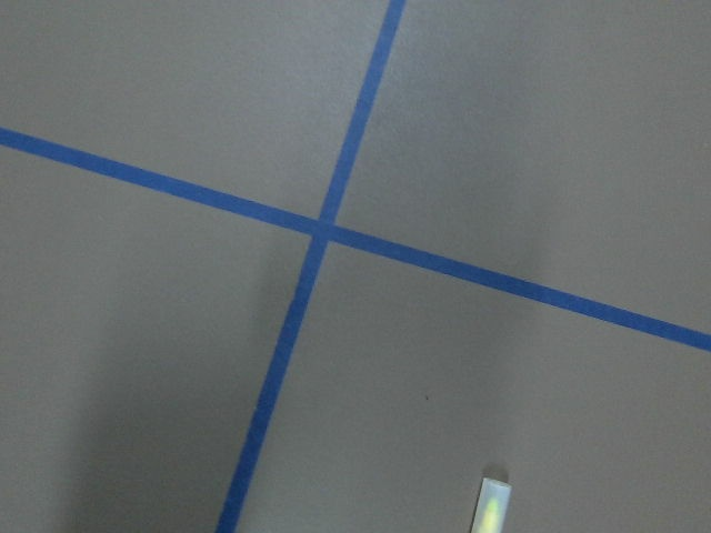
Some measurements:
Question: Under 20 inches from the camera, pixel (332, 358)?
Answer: yes

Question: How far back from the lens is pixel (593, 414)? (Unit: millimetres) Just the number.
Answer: 306

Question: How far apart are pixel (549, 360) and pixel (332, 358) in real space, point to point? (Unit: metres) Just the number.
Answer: 0.130

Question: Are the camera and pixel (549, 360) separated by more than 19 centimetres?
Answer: yes

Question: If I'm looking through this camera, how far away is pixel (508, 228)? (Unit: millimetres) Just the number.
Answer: 316

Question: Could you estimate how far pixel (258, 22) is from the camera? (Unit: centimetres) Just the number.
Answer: 32.0

